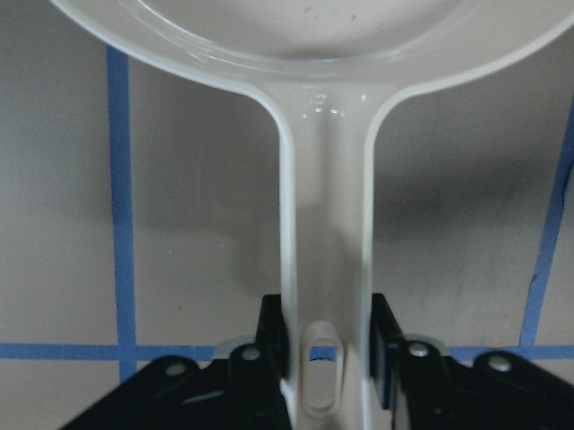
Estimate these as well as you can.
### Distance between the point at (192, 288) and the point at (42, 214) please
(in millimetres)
85 millimetres.

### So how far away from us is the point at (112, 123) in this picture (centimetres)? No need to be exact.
21 centimetres.

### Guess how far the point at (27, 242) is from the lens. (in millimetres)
216 millimetres.

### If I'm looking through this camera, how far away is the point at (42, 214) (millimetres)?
213 millimetres.

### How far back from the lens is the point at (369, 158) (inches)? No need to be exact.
6 inches.

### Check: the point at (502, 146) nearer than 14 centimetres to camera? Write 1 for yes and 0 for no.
0

